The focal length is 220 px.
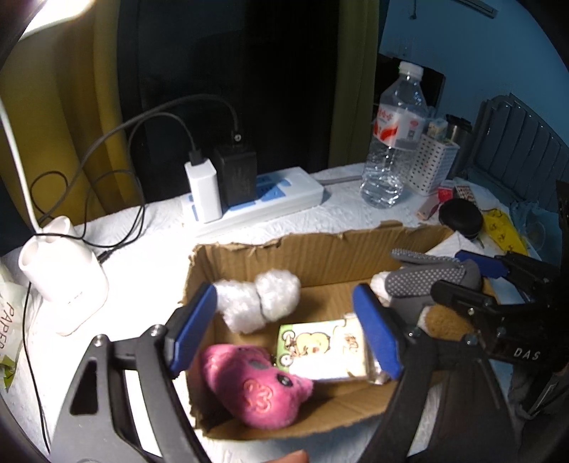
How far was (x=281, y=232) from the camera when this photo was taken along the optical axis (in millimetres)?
264

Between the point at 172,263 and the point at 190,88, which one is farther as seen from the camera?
the point at 190,88

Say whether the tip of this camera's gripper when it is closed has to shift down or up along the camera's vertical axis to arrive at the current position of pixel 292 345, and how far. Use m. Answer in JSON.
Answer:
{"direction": "down", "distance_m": 0.048}

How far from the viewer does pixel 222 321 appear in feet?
0.567

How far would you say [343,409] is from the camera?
0.096 meters

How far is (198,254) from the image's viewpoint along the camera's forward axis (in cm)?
14.6

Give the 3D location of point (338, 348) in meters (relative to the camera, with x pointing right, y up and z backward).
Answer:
(0.037, -0.080, -0.128)

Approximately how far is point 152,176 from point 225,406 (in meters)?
0.618

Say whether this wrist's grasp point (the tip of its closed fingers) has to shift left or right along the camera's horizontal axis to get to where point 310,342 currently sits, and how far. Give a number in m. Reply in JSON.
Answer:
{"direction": "right", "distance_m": 0.020}

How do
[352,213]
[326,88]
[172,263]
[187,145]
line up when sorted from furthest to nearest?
[326,88], [187,145], [352,213], [172,263]

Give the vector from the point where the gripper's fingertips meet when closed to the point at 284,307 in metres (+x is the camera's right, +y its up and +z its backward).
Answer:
(0.001, -0.022, -0.024)

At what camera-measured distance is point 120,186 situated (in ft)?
1.127

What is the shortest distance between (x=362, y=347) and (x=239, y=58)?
725 millimetres

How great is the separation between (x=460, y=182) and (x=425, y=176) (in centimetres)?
15.1

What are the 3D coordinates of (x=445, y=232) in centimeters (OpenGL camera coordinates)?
(18.1, -0.2, -19.5)

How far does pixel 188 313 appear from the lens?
3.32 inches

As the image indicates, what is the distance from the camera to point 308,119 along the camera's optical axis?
82.2 centimetres

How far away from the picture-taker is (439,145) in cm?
29.0

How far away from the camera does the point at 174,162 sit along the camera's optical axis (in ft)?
1.934

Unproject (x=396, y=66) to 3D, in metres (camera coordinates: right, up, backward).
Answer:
(0.884, 1.268, -1.166)

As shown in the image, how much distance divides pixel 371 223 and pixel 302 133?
0.683m

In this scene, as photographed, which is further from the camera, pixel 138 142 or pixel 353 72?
pixel 353 72

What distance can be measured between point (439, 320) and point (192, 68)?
0.697 m

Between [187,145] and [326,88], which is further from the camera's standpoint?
[326,88]

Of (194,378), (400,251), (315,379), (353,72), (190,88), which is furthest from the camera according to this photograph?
(353,72)

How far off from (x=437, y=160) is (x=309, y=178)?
245 mm

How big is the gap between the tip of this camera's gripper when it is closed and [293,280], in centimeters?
3.5
